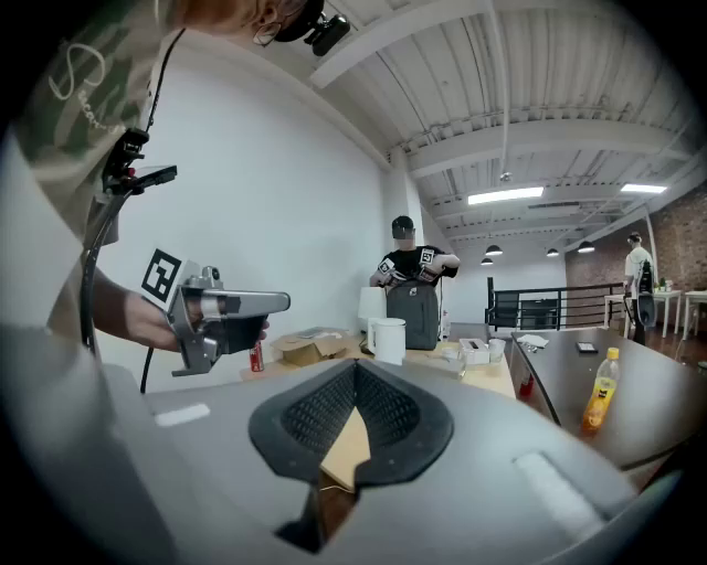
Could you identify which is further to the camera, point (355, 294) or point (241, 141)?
point (355, 294)

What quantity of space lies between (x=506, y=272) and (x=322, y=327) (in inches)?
209.54

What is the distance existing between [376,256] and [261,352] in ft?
4.128

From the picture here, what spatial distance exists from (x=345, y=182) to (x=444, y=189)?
2544 mm

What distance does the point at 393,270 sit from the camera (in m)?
1.015

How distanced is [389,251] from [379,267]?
837 mm

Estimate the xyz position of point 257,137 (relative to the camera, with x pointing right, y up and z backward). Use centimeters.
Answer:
(-56.8, 83.0, -71.2)

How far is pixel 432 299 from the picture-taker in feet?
3.065

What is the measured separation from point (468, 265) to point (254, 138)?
5.594 metres

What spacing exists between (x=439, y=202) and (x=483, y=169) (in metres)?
1.308

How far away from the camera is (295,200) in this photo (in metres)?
0.932

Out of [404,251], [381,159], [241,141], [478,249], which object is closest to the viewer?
[241,141]

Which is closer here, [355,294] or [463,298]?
[355,294]

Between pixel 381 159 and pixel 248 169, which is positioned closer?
pixel 248 169

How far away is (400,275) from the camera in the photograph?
3.433 ft

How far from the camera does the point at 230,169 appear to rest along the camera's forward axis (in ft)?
2.049

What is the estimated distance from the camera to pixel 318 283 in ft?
3.446

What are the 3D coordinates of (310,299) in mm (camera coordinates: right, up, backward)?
(-272, -125, -999)

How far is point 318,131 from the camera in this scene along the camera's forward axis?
1075 mm

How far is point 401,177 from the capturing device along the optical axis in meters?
1.796

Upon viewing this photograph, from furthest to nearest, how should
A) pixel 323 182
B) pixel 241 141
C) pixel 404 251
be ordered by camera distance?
pixel 404 251 → pixel 323 182 → pixel 241 141

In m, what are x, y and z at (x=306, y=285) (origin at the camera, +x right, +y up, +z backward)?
(-0.293, -0.036, -0.978)

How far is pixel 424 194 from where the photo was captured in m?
3.068
